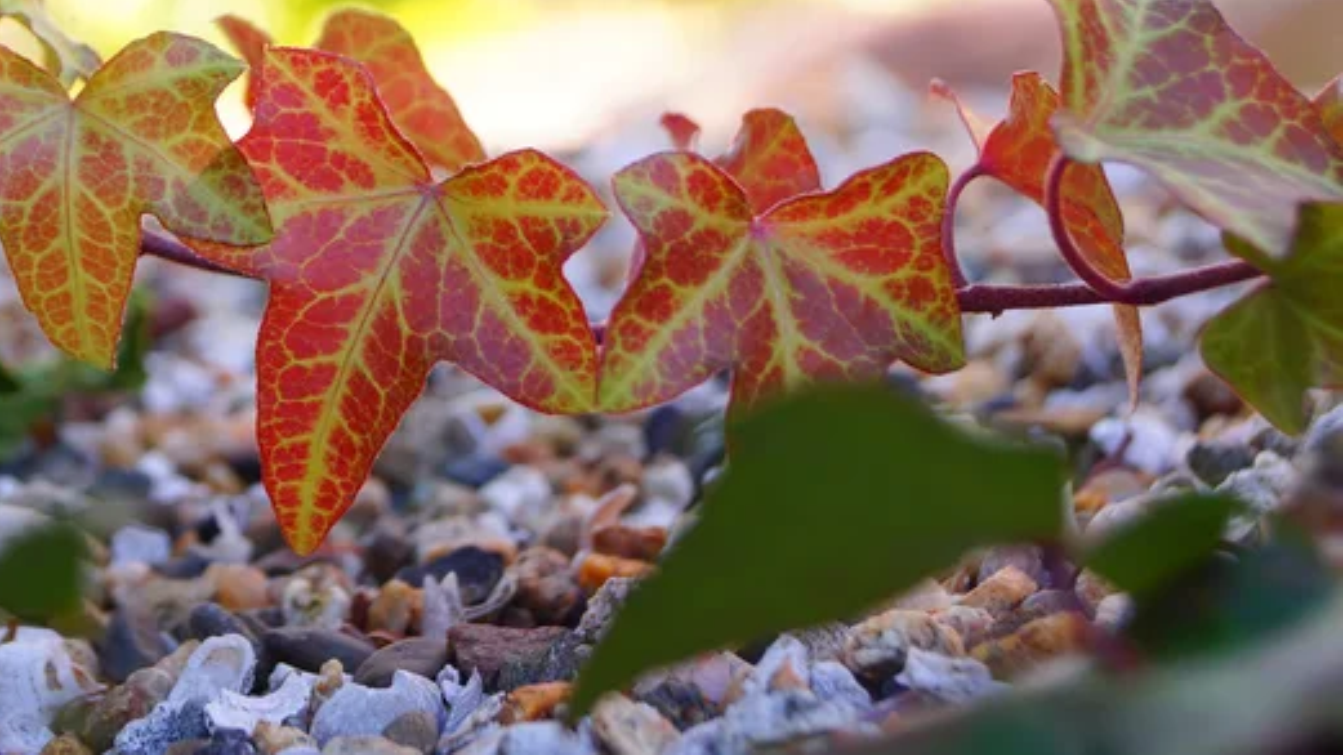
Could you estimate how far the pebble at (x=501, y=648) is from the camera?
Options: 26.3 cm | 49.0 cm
26.3 cm
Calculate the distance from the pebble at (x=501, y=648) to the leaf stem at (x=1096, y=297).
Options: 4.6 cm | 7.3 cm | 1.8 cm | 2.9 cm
7.3 cm
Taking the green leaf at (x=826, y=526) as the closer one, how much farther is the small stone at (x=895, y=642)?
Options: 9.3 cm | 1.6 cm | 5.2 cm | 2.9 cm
5.2 cm
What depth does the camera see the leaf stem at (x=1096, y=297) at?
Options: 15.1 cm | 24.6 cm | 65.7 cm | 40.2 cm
24.6 cm
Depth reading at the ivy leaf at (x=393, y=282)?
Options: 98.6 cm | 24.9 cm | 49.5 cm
24.9 cm
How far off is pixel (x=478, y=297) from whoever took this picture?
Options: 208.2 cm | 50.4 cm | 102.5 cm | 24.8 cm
24.8 cm
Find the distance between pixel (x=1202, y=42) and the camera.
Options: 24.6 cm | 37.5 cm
24.6 cm
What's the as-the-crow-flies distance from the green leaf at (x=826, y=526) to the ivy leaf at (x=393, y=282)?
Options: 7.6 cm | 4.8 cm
7.6 cm
